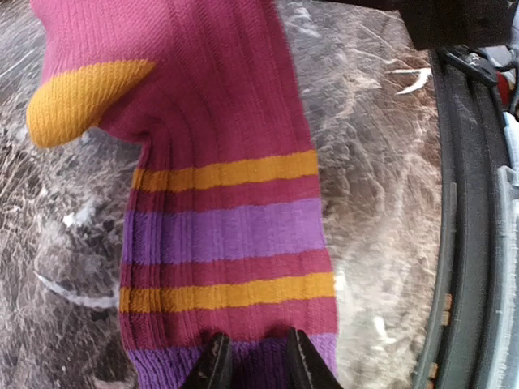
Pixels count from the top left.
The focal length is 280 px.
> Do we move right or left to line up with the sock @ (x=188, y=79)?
From what I can see, left.
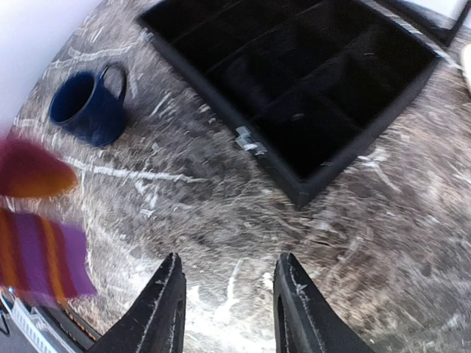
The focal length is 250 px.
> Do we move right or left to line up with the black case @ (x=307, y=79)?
From what I can see, right.
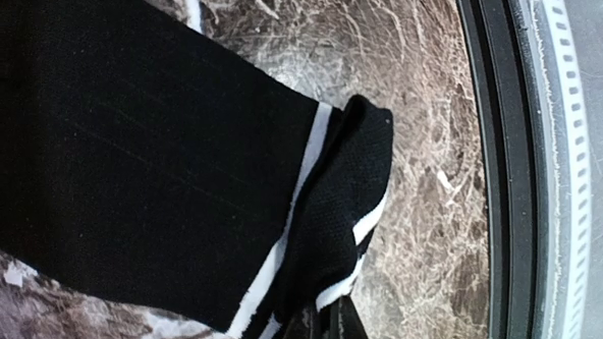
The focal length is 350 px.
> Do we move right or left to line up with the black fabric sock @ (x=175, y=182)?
From what I can see, left.
